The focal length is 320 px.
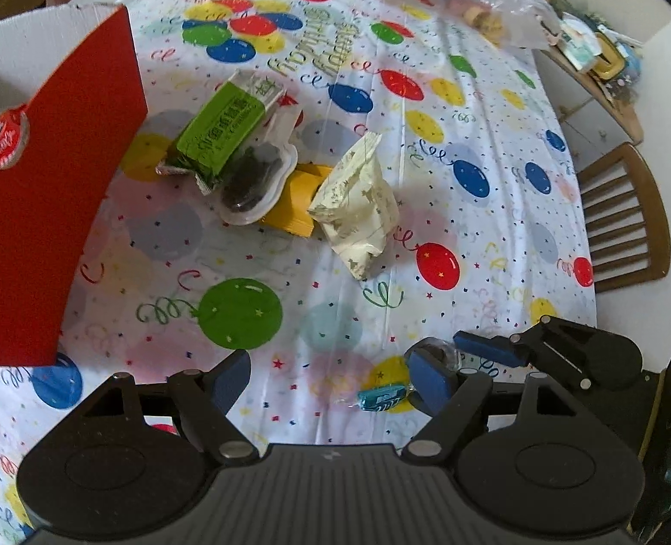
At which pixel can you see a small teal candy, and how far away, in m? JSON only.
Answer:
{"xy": [379, 398], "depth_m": 0.190}

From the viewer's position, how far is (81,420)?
5.4cm

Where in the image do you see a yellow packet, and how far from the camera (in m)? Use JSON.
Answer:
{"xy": [298, 202], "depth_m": 0.191}

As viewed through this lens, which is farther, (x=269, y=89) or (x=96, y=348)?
(x=269, y=89)

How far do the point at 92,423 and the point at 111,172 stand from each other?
0.192 m

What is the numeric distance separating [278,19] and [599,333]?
1.347 ft

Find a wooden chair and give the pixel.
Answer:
[626, 223]

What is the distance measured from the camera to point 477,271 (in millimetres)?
253

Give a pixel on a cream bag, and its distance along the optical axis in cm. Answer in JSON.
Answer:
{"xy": [359, 202], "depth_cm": 17.3}

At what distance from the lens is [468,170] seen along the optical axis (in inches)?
11.11

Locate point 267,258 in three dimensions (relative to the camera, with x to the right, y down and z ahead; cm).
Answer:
(-4.3, -0.9, 20.3)

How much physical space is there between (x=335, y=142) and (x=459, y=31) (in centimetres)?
37.5

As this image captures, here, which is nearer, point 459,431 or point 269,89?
point 459,431

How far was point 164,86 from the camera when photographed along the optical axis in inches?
8.34

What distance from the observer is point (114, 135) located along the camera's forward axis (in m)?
0.166

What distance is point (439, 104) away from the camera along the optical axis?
29.9 cm

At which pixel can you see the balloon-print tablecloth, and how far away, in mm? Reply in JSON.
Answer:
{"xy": [463, 120], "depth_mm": 301}

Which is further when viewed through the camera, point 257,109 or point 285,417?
point 257,109

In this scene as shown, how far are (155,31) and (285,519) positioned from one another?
15.23 inches

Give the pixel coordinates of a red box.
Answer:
(55, 176)

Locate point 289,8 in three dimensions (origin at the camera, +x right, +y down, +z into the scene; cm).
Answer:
(-5.2, -31.1, 28.1)

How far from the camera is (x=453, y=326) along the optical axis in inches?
9.16

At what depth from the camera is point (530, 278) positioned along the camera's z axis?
27.2 cm
